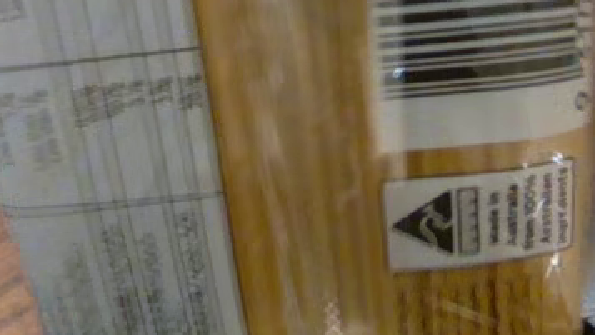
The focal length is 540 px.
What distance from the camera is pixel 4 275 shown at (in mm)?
112

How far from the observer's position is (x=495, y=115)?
56mm

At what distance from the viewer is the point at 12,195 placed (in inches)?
2.55

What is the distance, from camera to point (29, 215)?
6.5 cm

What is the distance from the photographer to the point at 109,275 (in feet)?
0.217

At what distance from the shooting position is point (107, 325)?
68 millimetres
